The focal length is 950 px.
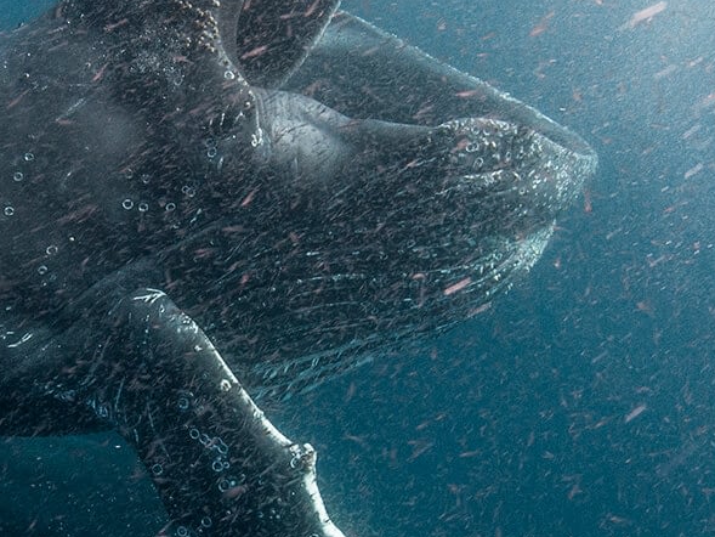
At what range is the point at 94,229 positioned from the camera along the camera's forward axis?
4623 millimetres

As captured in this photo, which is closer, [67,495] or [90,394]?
[90,394]

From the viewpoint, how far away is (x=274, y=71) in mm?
5273

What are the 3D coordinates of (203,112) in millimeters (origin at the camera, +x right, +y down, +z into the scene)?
(-773, -768, 4652)

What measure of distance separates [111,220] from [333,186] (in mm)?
1157

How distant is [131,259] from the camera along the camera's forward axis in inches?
185

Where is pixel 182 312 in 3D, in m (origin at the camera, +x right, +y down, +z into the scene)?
(-0.79, 0.20, 4.18)

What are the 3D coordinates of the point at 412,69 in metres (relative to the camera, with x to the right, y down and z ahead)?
(0.28, -1.26, 6.32)

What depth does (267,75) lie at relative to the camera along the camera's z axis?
17.3 ft

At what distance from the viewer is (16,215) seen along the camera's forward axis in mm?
4512

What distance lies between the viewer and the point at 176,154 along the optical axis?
15.4 feet

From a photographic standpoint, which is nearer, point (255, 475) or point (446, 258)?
point (255, 475)

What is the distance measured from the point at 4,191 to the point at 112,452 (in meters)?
5.30

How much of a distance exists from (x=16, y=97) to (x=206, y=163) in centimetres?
107

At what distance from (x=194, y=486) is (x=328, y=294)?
1.78m

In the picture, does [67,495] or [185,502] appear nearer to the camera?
[185,502]

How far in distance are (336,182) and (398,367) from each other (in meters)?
9.57

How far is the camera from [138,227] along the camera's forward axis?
15.4 ft

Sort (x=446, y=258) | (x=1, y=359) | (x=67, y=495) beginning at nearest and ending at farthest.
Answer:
1. (x=1, y=359)
2. (x=446, y=258)
3. (x=67, y=495)

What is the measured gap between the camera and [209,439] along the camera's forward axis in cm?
373

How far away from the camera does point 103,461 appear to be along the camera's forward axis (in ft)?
29.6

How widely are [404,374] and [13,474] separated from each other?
24.5ft

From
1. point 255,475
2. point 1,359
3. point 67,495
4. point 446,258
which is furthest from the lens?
point 67,495
